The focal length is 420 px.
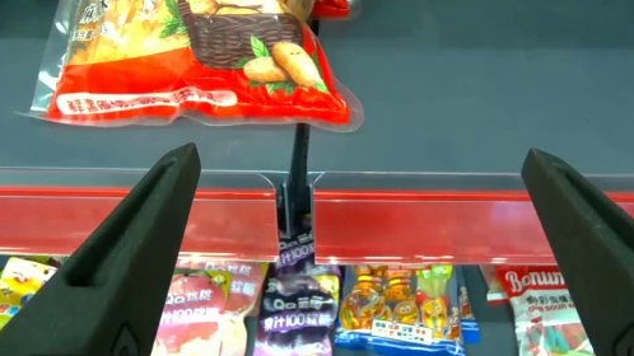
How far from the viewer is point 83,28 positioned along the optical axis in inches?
10.19

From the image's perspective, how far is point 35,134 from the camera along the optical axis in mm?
255

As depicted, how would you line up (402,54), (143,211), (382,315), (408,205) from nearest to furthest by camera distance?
(143,211), (408,205), (402,54), (382,315)

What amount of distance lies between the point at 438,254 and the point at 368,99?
0.346 feet

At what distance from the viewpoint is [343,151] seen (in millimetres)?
234

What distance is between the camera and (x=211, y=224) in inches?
8.78

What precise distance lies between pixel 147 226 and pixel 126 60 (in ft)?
0.611

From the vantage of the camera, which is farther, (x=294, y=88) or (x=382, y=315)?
(x=382, y=315)

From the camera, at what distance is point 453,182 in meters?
0.214

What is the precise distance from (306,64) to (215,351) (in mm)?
494

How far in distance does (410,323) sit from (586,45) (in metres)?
0.412

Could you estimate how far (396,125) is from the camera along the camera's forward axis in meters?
0.247

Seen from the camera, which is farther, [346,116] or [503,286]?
[503,286]

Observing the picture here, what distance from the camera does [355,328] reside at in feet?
1.878

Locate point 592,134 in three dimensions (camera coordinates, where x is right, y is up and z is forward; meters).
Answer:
(0.160, 0.025, 0.233)

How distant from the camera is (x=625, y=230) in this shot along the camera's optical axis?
0.089m

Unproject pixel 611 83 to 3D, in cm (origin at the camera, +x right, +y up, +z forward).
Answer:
(19.2, 6.2, 26.2)

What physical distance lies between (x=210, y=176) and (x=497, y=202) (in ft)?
0.489

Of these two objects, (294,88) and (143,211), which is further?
(294,88)

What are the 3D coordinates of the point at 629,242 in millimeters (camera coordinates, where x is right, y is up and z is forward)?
(68, -14, 87)

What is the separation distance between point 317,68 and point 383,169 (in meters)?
0.070

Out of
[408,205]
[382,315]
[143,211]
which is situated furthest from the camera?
[382,315]

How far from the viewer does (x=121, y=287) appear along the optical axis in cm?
7.9
